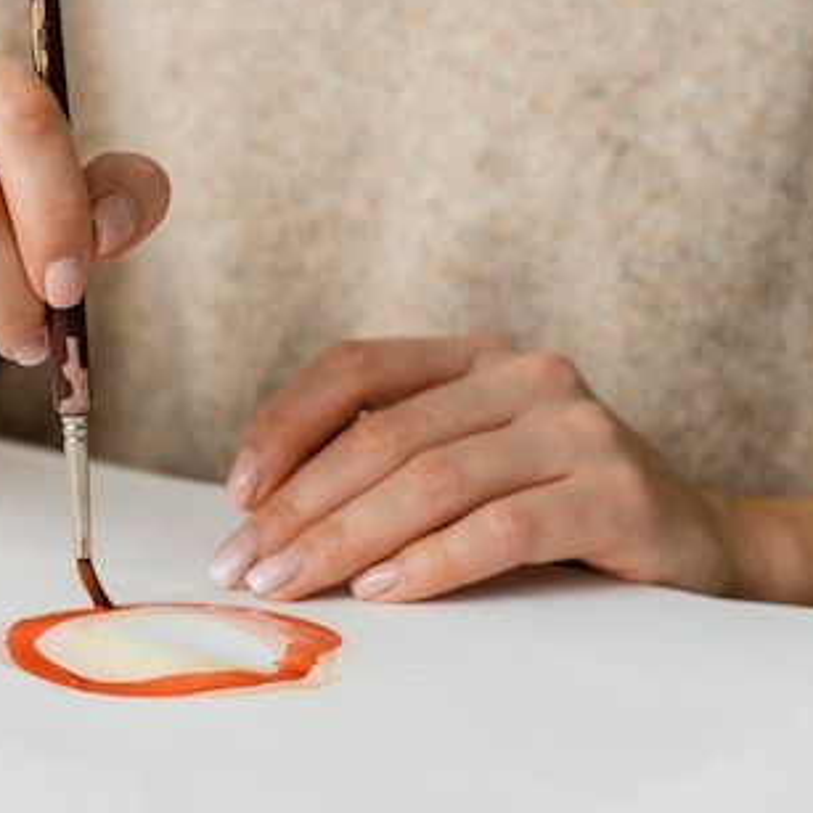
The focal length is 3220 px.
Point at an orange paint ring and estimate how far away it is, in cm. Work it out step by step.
Location: (181, 684)
Edges: (9, 655), (340, 644)
Size in the image = sqrt((340 - 9)^2 + (655 - 644)^2) = 331 px
Physical size ≈ 7.5 cm
Depth = focal length * physical size / size in the image = 3220 * 7.5 / 331 = 73.0 cm
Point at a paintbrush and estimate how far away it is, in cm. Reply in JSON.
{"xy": [51, 72], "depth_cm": 74.1}
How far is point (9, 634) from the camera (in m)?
0.73
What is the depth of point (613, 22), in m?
0.94
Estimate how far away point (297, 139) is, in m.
0.99
